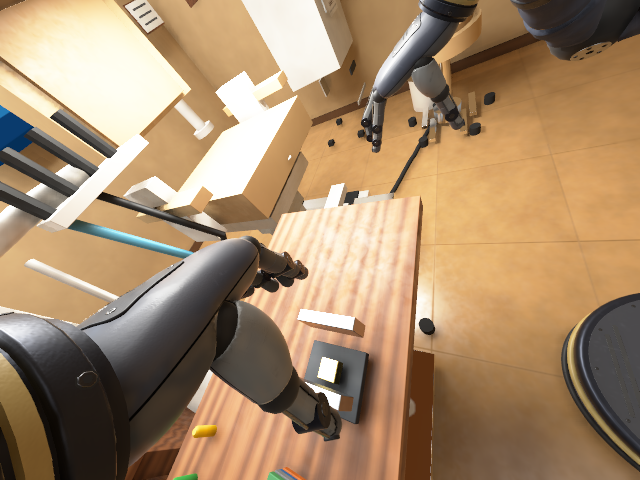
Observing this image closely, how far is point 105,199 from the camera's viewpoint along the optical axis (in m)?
0.768

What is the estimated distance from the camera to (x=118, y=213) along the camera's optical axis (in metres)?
2.190

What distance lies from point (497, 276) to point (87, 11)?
2.136 meters

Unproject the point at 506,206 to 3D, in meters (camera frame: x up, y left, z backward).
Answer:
(0.192, -1.067, -1.297)

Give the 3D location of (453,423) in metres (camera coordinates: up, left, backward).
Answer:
(-0.751, -0.547, -0.928)

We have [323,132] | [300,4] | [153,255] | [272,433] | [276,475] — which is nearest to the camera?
[276,475]

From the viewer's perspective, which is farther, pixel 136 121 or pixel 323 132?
pixel 323 132

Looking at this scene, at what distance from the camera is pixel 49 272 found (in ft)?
2.129

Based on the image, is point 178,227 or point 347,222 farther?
point 178,227

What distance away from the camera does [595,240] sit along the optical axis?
1025 millimetres

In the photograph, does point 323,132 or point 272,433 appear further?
point 323,132

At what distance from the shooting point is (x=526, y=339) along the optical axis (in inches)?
37.74

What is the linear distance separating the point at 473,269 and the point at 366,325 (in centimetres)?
99.1

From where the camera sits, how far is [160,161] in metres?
2.511

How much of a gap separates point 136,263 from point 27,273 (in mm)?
679

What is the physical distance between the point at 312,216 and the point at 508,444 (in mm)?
1101

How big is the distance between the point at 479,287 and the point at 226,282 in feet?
4.476

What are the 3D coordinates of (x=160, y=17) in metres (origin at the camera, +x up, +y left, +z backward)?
(2.486, 1.782, -2.532)

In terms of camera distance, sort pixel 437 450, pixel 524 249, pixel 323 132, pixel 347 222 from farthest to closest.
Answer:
1. pixel 323 132
2. pixel 524 249
3. pixel 437 450
4. pixel 347 222

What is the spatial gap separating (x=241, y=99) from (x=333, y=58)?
3.234ft

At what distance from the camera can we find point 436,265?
1.307 m

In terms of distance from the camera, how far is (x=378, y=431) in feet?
1.314

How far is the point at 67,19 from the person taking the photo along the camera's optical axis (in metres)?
0.860
